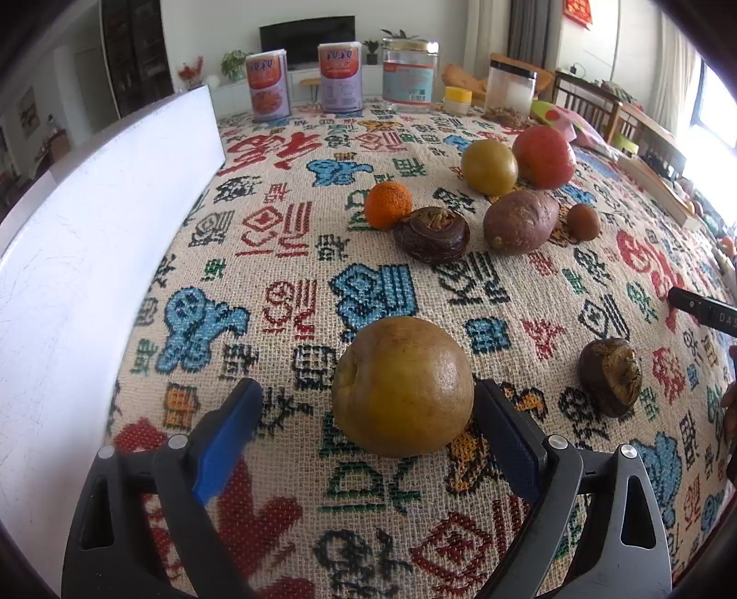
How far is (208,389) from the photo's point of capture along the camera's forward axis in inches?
4.52

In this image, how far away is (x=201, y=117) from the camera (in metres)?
0.20

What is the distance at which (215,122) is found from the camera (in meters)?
0.23

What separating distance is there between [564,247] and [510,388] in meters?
0.13

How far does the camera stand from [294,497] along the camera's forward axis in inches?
3.49

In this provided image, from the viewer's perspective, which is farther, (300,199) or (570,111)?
(570,111)

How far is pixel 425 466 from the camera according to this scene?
0.10 meters

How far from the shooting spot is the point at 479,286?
0.494 ft

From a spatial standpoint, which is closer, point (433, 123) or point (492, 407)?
point (492, 407)

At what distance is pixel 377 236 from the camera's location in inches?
6.97

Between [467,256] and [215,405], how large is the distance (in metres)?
0.16

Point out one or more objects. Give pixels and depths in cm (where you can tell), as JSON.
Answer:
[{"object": "white board", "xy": [92, 239]}, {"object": "yellow-green fruit", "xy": [489, 167], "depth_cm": 18.5}, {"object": "small brown fruit", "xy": [583, 222], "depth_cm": 16.8}, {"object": "dark water chestnut", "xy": [610, 370]}, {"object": "large yellow-brown fruit", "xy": [402, 386], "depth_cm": 7.7}, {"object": "red apple", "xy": [543, 156], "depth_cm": 19.4}]

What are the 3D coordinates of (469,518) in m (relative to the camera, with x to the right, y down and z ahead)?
(0.040, 0.082, 0.081)

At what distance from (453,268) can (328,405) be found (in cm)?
10.2

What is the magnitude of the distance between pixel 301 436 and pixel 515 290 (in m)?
0.14

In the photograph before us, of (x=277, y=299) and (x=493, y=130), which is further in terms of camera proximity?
(x=493, y=130)

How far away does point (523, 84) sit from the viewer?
307 mm

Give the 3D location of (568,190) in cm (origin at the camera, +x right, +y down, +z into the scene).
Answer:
(22.4, -12.6, 23.5)
